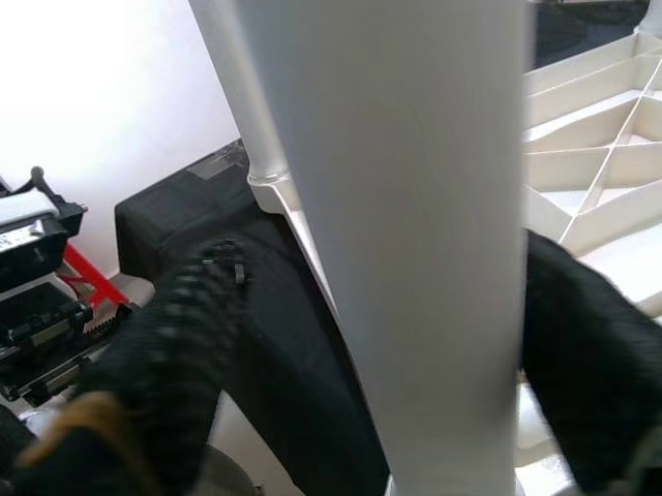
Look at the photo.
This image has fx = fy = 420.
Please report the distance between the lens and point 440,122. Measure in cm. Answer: Approx. 5.2 centimetres
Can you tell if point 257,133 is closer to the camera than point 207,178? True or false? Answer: True
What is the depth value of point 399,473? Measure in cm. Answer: Approx. 9.4 centimetres
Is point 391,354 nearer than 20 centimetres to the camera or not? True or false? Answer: True
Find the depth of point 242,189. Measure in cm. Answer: Approx. 47.2 centimetres
